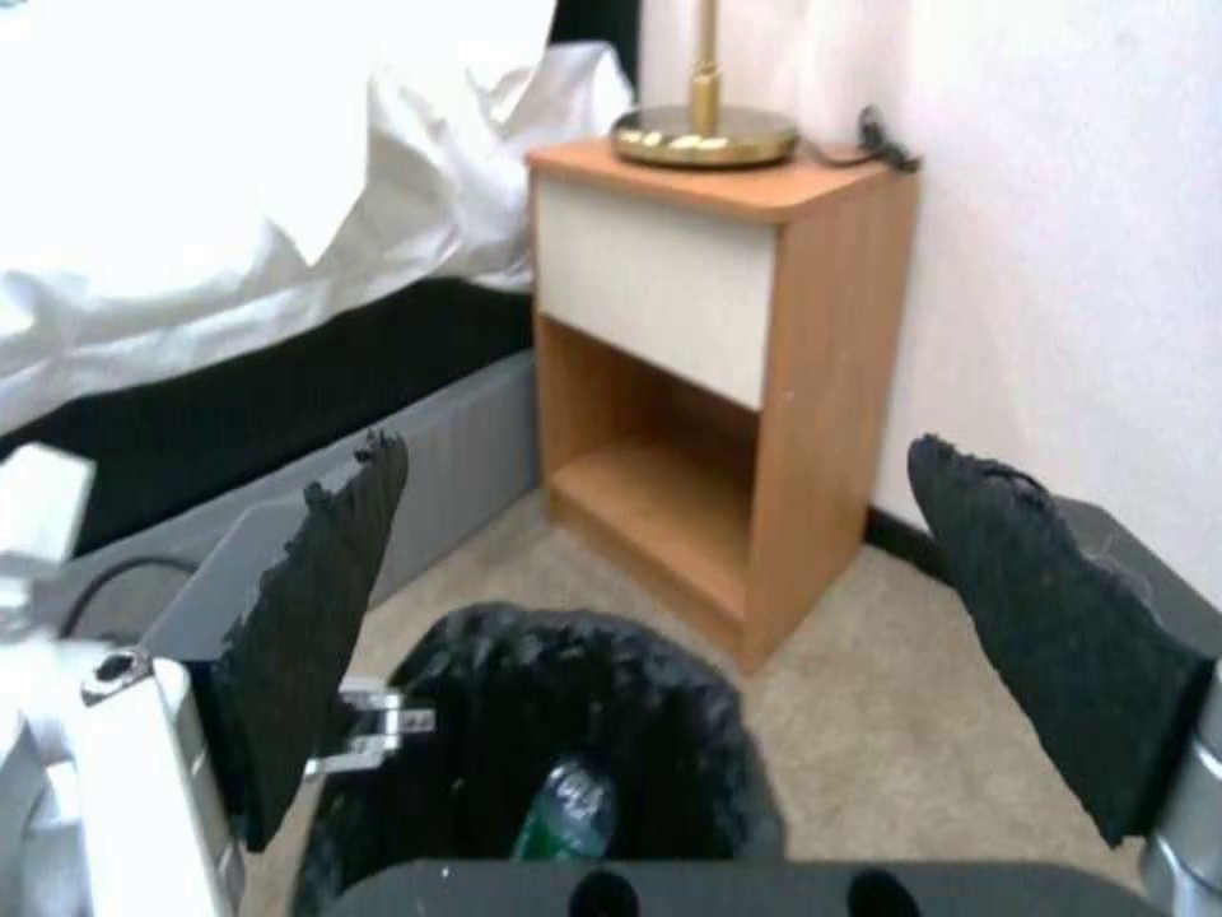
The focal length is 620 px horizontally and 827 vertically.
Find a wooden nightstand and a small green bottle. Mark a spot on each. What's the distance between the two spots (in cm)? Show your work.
Wooden nightstand: at (724, 383), depth ~ 68.5 cm
Small green bottle: at (568, 808), depth ~ 44.5 cm
Offset in the image plane ~ 29.3 cm
Depth offset = 68.5 - 44.5 = 24.0 cm
Total distance = sqrt(offset in the image plane**2 + depth offset**2) = sqrt(29.3**2 + 24.0**2) = 37.9 cm
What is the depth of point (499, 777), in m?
0.47
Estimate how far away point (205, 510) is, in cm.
69.5
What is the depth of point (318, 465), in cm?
77.6
